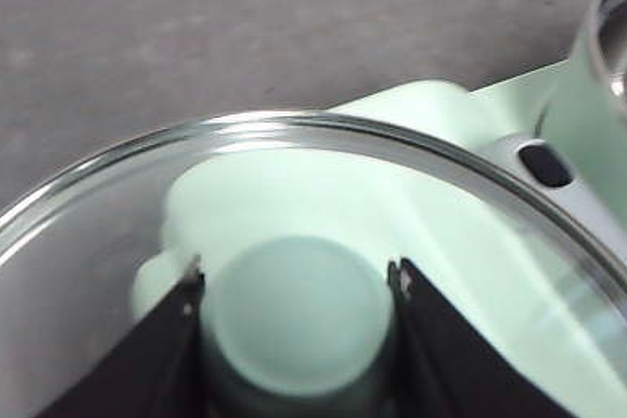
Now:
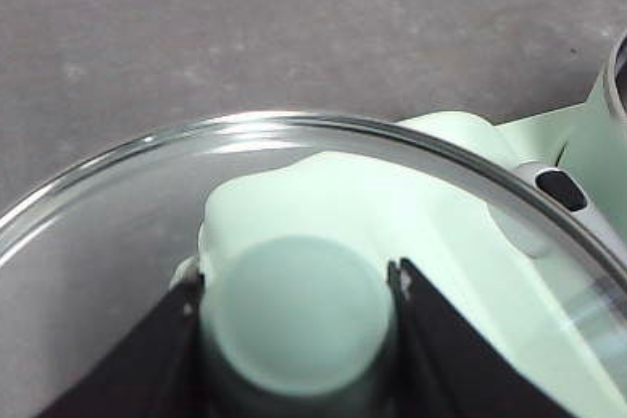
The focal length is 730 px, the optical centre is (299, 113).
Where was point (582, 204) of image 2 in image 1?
[568, 179]
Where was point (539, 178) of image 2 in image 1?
[521, 153]
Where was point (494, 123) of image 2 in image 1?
[470, 89]
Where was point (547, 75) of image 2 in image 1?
[522, 29]
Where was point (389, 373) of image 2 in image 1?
on the gripper
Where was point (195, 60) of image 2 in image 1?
[151, 37]
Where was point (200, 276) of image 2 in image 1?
on the gripper
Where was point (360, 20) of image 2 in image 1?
out of view
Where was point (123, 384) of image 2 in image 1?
on the gripper
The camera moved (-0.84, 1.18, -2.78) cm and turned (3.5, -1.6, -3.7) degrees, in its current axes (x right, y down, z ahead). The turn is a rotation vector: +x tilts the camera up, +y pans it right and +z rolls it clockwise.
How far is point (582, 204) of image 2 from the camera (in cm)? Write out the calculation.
Same point in image 1: (568, 179)
Lens distortion: small
Without the rotation = (568, 179) rotated by (-3.5, 1.6, 3.7) degrees = (587, 243)
Parallax in y = 243 − 204 = 39 px
Pixels from centre = 243 − 113 = 130 px
Depth = (focal length × move down − pixels from centre × move ahead) ÷ parallax = (730 × 1.18 − 130 × (-2.78)) ÷ 39 = (861.4 − (-361.4)) ÷ 39 = 1222.8 ÷ 39 = 31.4 cm
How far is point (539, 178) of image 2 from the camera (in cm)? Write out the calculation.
Same point in image 1: (521, 153)
Lens distortion: small
Without the rotation = (521, 153) rotated by (-3.5, 1.6, 3.7) degrees = (540, 214)
Parallax in y = 214 − 178 = 36 px
Pixels from centre = 214 − 113 = 101 px
Depth = (focal length × move down − pixels from centre × move ahead) ÷ parallax = (730 × 1.18 − 101 × (-2.78)) ÷ 36 = (861.4 − (-280.78)) ÷ 36 = 1142.18 ÷ 36 = 31.7 cm
